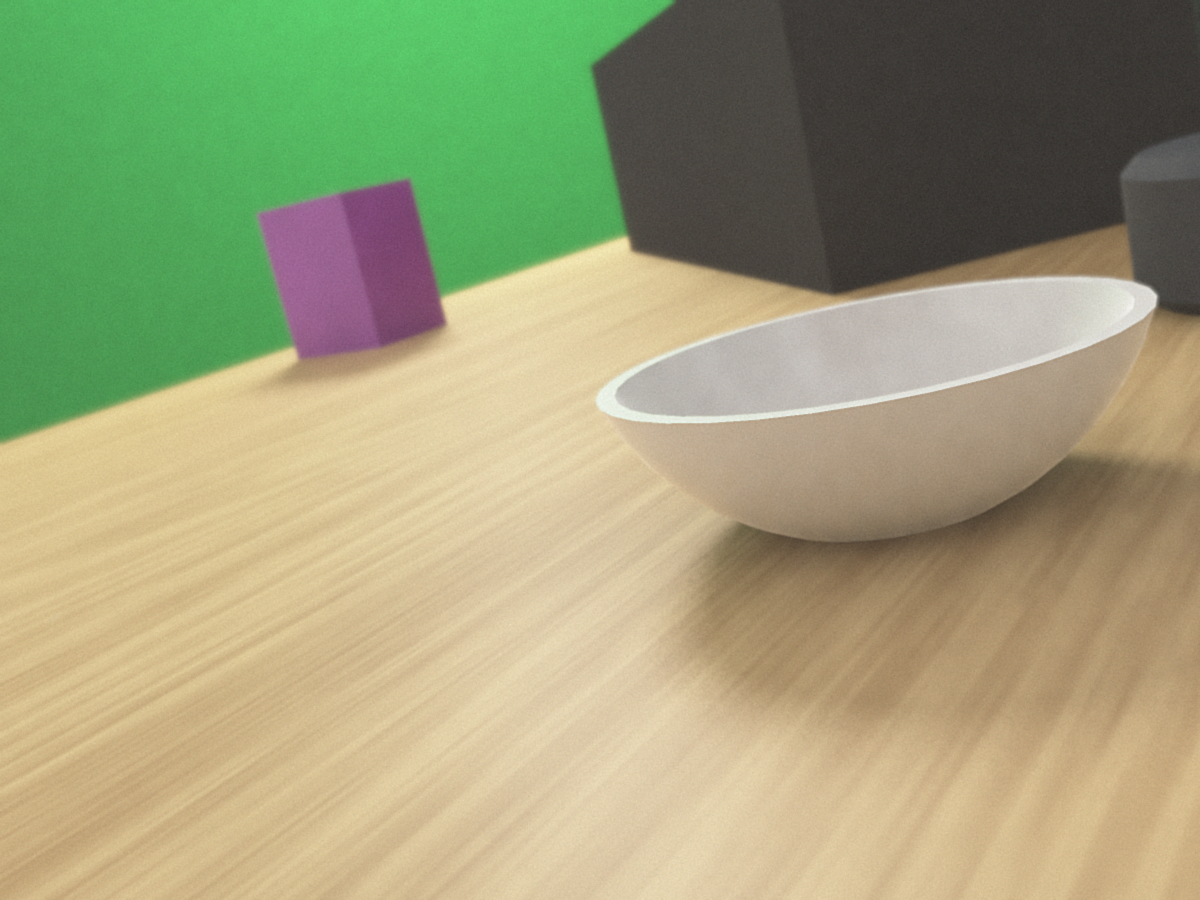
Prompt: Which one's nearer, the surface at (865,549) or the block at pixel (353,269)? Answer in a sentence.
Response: The surface at (865,549) and the block at pixel (353,269) differ in depth, and the closer of them is the surface at (865,549).

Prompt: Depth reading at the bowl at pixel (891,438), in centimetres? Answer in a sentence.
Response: The depth of the bowl at pixel (891,438) is 15.6 centimetres.

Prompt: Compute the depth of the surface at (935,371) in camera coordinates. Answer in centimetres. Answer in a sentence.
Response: The z-distance from the camera to the surface at (935,371) is 22.2 centimetres.

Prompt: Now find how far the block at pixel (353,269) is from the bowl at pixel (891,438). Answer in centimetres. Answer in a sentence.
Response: The actual distance between the bowl at pixel (891,438) and the block at pixel (353,269) is close to 45.7 centimetres.

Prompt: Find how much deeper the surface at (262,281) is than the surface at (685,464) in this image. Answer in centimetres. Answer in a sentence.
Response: Depth-wise, the surface at (262,281) exceeds the surface at (685,464) by 269.2 centimetres.

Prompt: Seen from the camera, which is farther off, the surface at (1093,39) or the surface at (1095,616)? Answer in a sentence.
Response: Comparing the surface at (1095,616) and the surface at (1093,39), the more distant object is the surface at (1093,39).

